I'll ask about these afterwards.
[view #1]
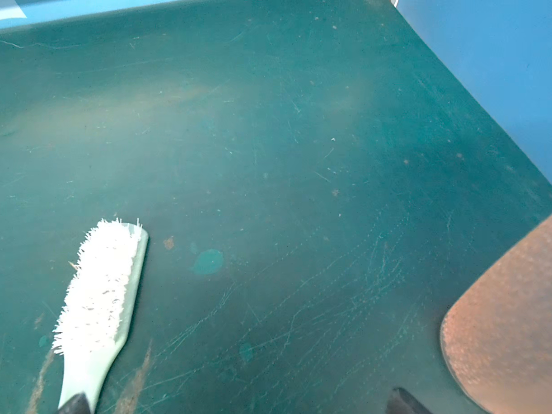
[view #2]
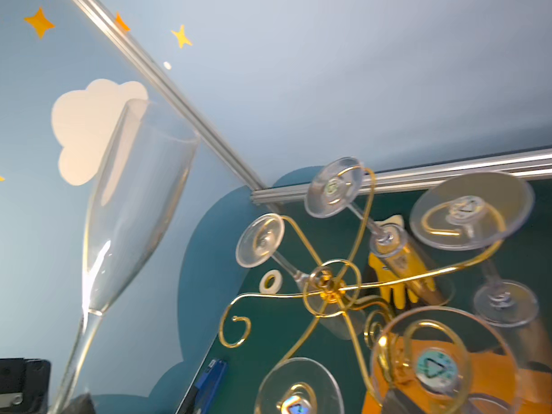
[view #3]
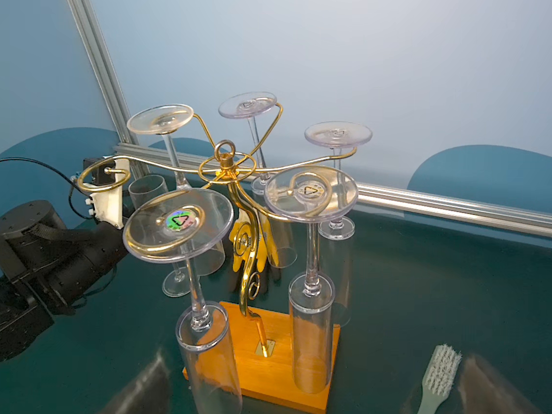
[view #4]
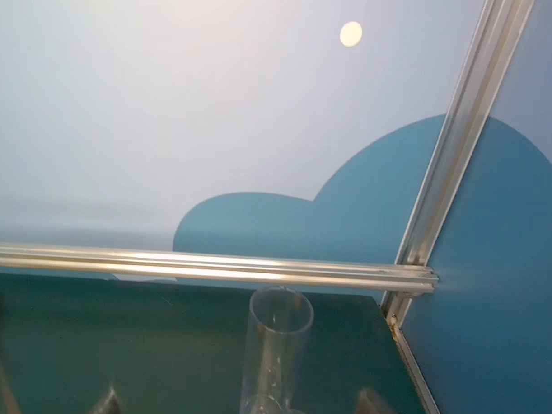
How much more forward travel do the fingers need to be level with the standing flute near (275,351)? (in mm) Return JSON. {"value_mm": 104}
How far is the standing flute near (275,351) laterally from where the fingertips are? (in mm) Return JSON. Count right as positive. {"right_mm": 35}
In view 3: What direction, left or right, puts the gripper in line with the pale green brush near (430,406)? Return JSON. {"value": "right"}
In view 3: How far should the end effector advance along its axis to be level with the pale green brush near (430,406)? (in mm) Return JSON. {"value_mm": 201}
